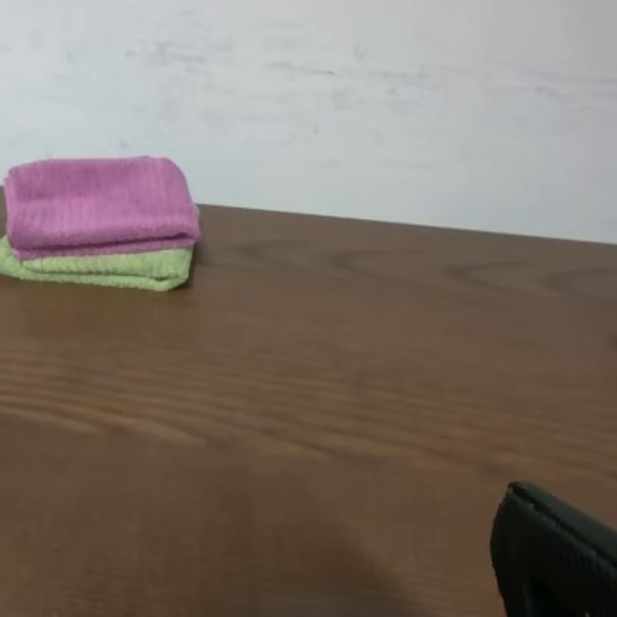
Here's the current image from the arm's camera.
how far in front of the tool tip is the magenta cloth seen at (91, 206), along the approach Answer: About 0.386 meters
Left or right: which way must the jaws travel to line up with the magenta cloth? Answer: Left
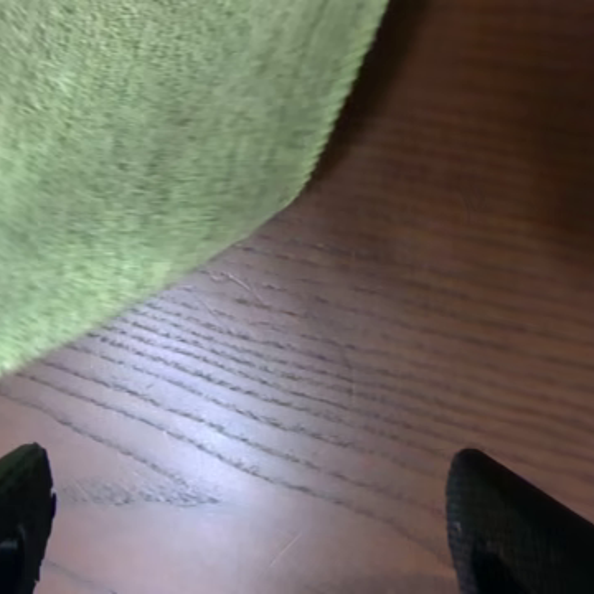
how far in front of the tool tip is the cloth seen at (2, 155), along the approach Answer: About 0.098 meters
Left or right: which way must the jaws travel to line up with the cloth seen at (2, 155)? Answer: Left
